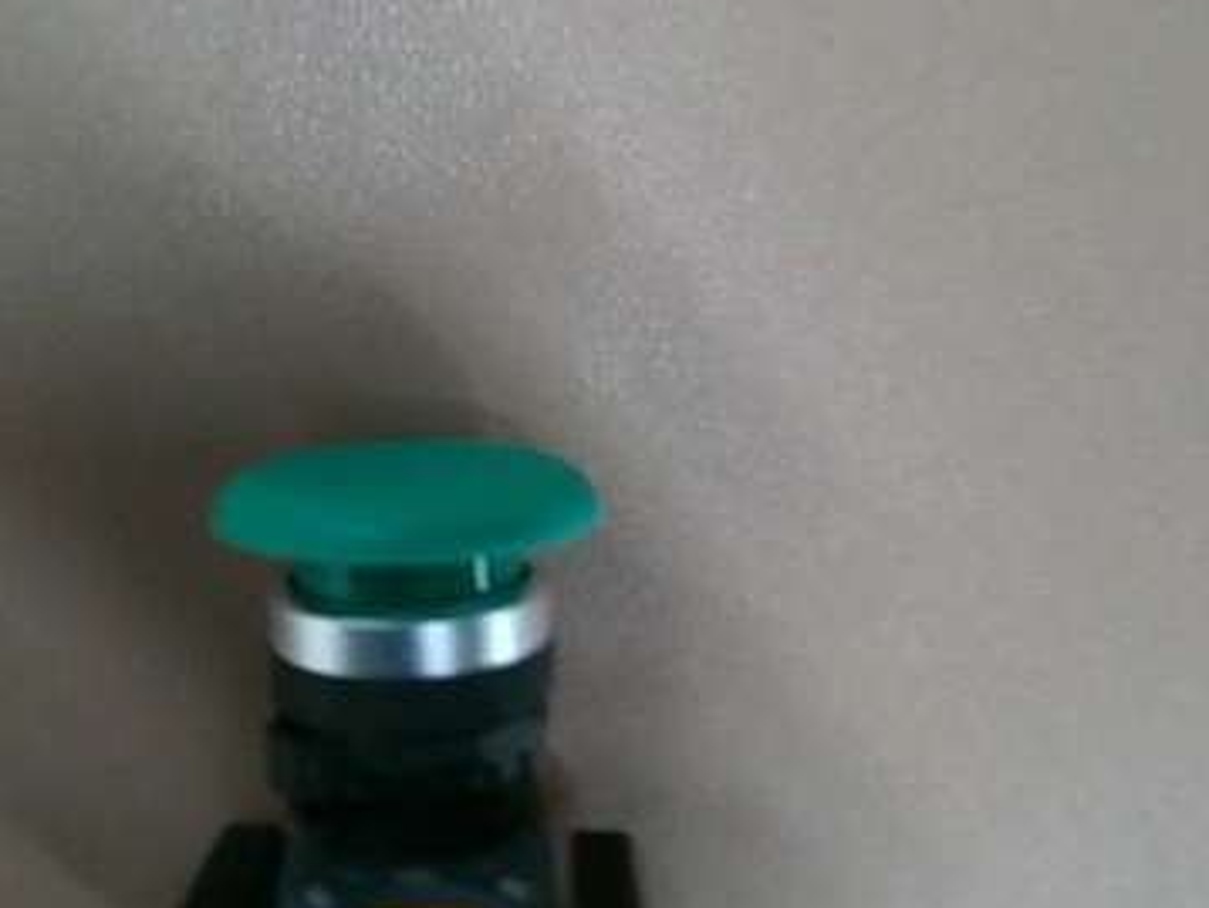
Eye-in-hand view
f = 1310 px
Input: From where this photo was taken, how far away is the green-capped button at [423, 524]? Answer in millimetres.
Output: Somewhere near 125 mm.
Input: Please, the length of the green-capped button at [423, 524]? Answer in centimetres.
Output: Probably 3.7 cm.
